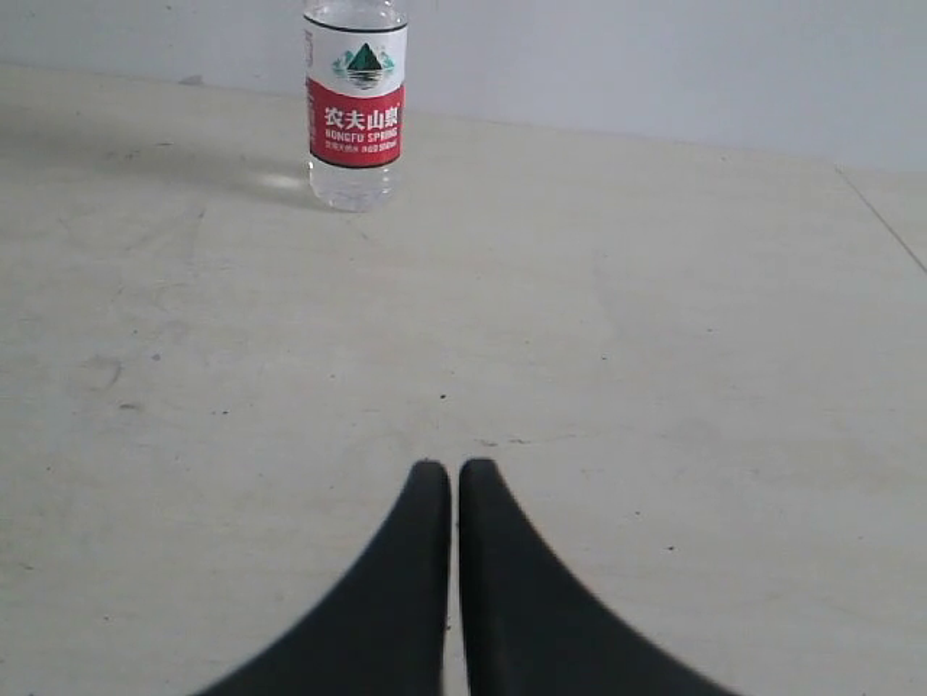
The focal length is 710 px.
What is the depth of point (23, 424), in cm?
32.7
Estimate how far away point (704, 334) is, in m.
0.434
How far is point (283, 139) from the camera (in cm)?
58.1
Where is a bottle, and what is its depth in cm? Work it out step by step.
Position in the image: (355, 36)
Edge pixels: (307, 105), (403, 105)
Span in the image = 403 − 307 = 96 px
Actual span ≈ 6.1 cm
Depth = focal length × actual span / span in the image = 710 × 6.1 / 96 = 45.1 cm
